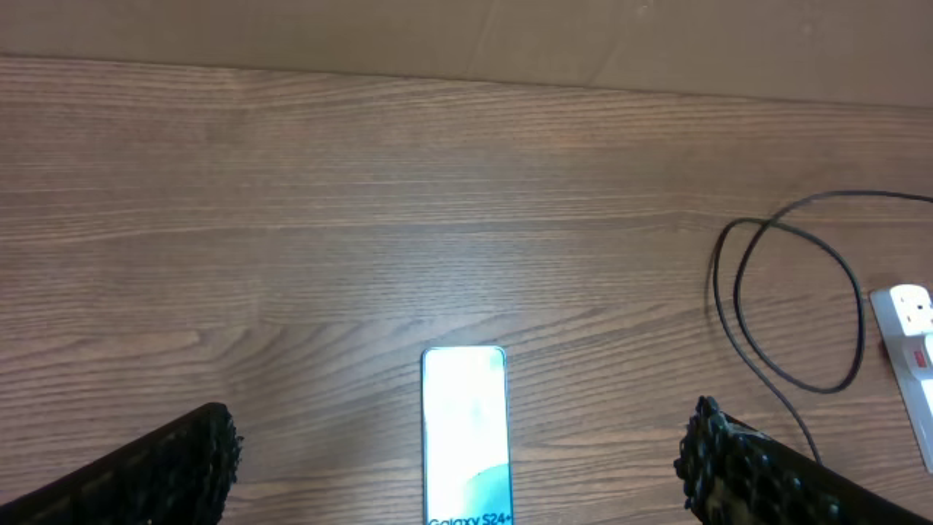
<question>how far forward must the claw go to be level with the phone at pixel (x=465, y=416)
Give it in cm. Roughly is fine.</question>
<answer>24 cm.</answer>
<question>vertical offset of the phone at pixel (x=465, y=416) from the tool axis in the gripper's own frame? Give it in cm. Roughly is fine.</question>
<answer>23 cm down.</answer>
